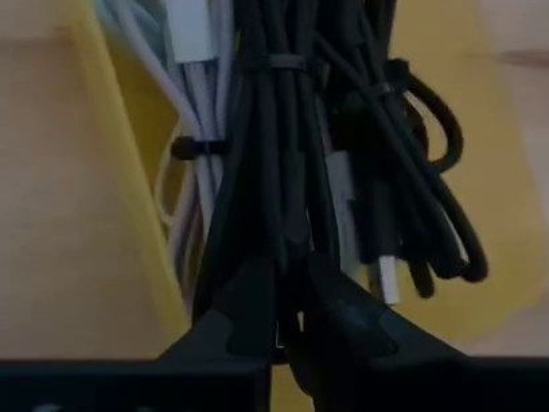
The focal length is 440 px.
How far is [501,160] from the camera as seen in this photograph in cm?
26.1

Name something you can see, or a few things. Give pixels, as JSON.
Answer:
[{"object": "USB-C cables", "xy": [280, 129]}]

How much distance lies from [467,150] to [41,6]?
0.220 meters

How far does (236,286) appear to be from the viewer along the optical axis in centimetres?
8.3

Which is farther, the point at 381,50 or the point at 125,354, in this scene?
the point at 125,354

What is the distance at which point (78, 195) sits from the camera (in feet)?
0.515

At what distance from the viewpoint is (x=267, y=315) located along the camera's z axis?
0.237 ft

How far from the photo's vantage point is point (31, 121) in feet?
0.497

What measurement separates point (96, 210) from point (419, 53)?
18.5cm

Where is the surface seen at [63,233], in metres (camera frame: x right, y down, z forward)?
(-0.077, 0.010, 0.154)

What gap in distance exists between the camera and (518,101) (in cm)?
27.4

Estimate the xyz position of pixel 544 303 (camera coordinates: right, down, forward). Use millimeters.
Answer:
(161, 58, 268)

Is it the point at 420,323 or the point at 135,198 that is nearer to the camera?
the point at 135,198

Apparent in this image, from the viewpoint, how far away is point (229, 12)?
0.117 meters

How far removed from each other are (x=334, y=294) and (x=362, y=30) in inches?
3.39

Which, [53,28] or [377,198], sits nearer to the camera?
[377,198]

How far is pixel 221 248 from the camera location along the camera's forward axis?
0.359 ft

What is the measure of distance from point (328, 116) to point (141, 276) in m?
0.093
